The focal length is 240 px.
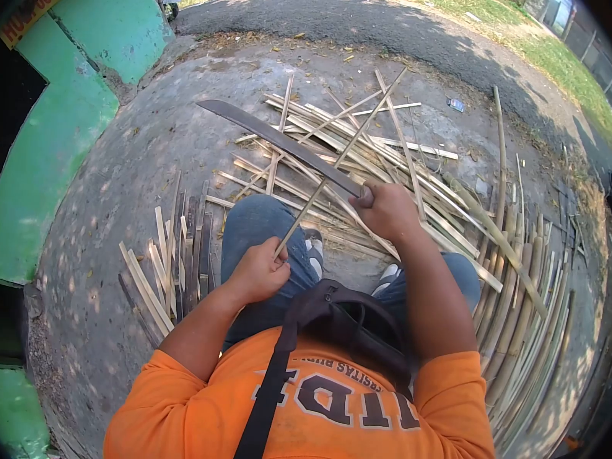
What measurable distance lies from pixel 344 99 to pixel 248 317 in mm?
1056

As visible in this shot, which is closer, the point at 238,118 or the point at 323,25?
the point at 238,118

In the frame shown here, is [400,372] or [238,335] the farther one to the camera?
[238,335]

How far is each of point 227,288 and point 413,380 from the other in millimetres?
349

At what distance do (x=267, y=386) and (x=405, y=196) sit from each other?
1.119 ft

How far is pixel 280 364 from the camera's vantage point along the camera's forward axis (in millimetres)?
226

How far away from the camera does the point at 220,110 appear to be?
0.308 m

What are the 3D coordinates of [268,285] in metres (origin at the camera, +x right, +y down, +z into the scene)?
(-0.059, 0.087, 0.359)

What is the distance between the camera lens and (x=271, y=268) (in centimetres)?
37.4

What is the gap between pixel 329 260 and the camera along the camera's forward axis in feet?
2.638

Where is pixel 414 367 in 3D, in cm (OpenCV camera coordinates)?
(18.4, 22.9, 31.5)

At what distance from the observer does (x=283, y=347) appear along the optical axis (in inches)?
9.75

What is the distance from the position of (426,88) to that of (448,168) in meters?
0.547

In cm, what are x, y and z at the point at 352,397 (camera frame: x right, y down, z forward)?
(6.1, 21.3, 24.0)

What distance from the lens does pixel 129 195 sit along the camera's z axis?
887mm

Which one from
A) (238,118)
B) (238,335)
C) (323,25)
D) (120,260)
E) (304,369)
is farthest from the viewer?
(323,25)

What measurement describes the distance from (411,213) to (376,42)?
4.770 ft

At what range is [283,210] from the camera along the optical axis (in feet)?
1.511

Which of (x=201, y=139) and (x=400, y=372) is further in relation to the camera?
(x=201, y=139)

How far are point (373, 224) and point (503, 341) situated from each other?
85.5 cm

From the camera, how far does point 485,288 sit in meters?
0.709

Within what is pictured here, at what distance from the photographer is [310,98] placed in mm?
1045

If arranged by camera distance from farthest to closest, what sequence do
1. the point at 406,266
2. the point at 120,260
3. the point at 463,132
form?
the point at 463,132 > the point at 120,260 > the point at 406,266
